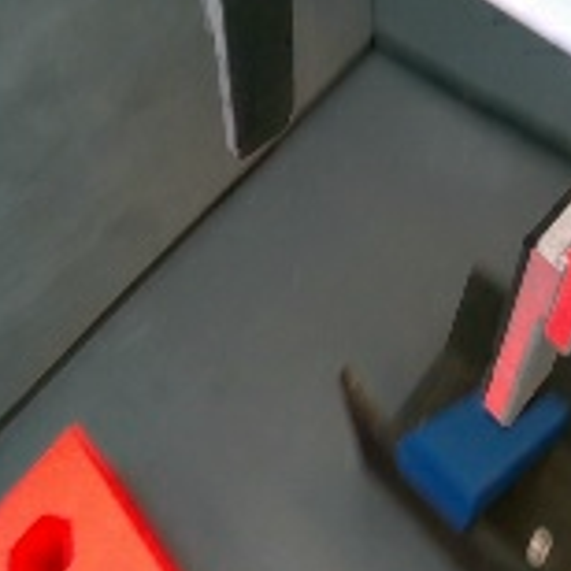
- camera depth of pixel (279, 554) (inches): 12.6
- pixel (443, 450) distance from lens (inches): 9.7
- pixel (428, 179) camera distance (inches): 16.8
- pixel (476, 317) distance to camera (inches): 13.1
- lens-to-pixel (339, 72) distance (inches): 19.8
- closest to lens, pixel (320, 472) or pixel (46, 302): pixel (320, 472)
